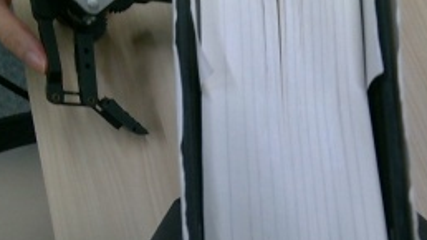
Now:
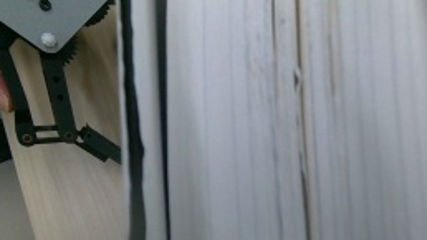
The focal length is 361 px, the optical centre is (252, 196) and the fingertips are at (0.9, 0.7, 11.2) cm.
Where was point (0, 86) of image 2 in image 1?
[40, 51]
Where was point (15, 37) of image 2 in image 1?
[59, 10]
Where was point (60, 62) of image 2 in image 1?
[91, 37]
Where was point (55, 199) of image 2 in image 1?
[70, 165]
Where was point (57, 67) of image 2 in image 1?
[88, 40]
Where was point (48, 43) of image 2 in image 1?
[92, 4]
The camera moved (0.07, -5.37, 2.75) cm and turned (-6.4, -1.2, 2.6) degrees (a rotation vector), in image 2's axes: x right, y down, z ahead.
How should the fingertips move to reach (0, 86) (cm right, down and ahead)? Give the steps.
In image 1: (40, 51)
Lens distortion: small
With the camera's turn undone = (40, 51) rotated by (6.4, 1.2, -2.6) degrees = (32, 14)
Shift in y = 14 − 86 = -72 px
Pixels from centre = 14 − 196 = -182 px
Depth = (focal length × move down − pixels from centre × move ahead) / shift = (361 × (-5.37) − (-182) × 2.75) / (-72) = (-1938.57 − (-500.5)) / (-72) = -1438.07 / (-72) = 20.0 cm
Right of the camera = (x − centre x) × depth / focal length = (0 − 252) × 20.0 / 361 = -14.0 cm
Down from the camera = (y − centre y) × depth / focal length = (86 − 196) × 20.0 / 361 = -6.1 cm
From the fingertips = (right, down, depth) − fingertips = (-14.0, -6.1, 20.0) − (0.9, 0.7, 11.2) = (-14.9, -6.8, 8.8) cm
Would the fingertips close on that exact spot? no
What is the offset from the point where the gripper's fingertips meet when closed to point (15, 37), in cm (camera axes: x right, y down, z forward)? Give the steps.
In image 1: (59, 10)
Lens distortion: small
With the camera's turn undone = (59, 10) rotated by (6.4, 1.2, -2.6) degrees = (47, -32)
Shift in y = -32 − 37 = -69 px
Pixels from centre = -32 − 196 = -228 px
Depth = (focal length × move down − pixels from centre × move ahead) / shift = (361 × (-5.37) − (-228) × 2.75) / (-69) = (-1938.57 − (-627)) / (-69) = -1311.57 / (-69) = 19.0 cm
Right of the camera ≈ -12.6 cm
Down from the camera ≈ -8.5 cm
From the fingertips = (right, down, depth) − fingertips = (-12.6, -8.5, 19.0) − (0.9, 0.7, 11.2) = (-13.5, -9.2, 7.8) cm
Would the fingertips close on that exact spot? no
